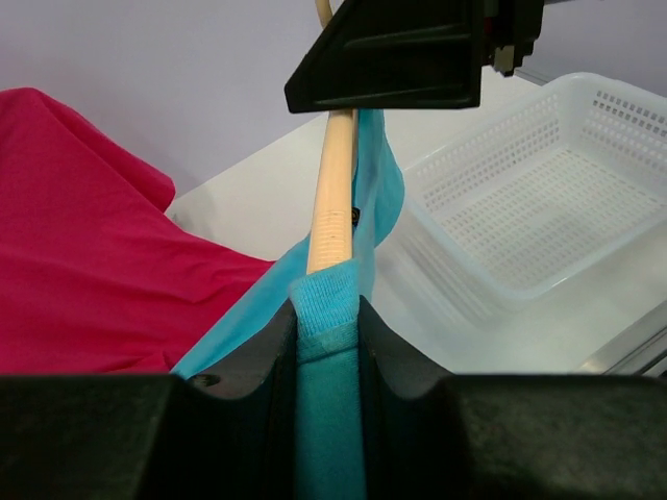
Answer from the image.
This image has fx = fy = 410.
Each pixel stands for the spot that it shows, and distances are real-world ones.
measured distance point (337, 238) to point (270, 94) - 75.9 centimeters
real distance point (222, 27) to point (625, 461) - 81.8 centimeters
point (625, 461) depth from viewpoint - 3.0 centimeters
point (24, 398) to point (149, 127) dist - 82.0 centimeters
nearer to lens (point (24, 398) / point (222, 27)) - point (24, 398)
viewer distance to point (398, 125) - 80.1 centimeters
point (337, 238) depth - 14.3 centimeters
